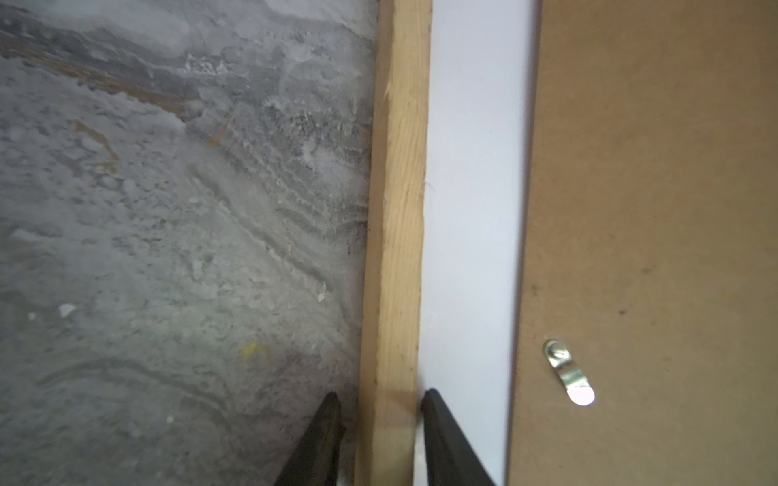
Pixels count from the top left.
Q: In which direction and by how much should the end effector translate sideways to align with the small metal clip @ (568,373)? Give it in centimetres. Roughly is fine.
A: Roughly 7 centimetres to the right.
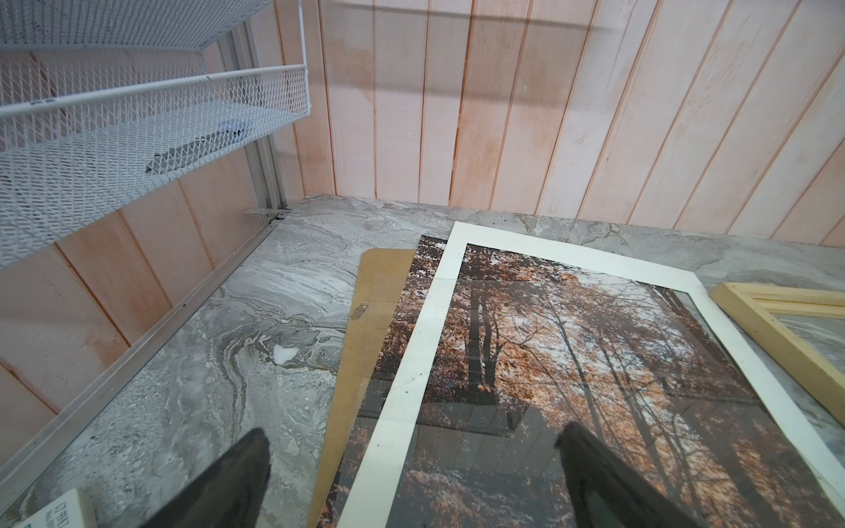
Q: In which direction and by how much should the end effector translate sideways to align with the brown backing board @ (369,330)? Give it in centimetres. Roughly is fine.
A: Roughly 4 centimetres to the left.
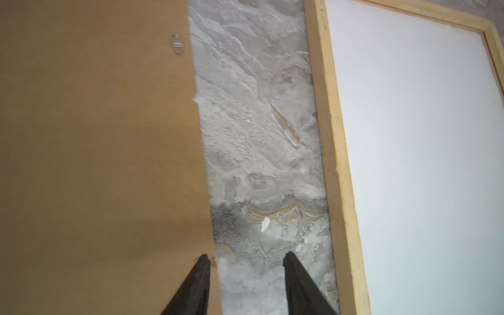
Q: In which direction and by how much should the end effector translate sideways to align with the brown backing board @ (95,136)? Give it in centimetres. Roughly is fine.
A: Roughly 12 centimetres to the left.
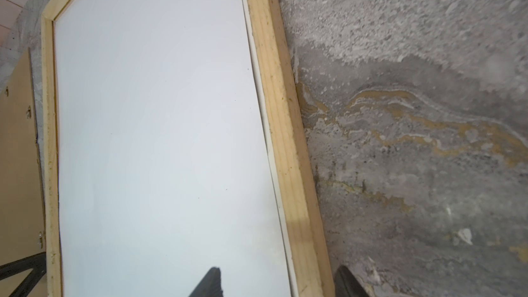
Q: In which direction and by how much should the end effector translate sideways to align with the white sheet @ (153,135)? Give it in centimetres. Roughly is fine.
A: Roughly 11 centimetres to the left.
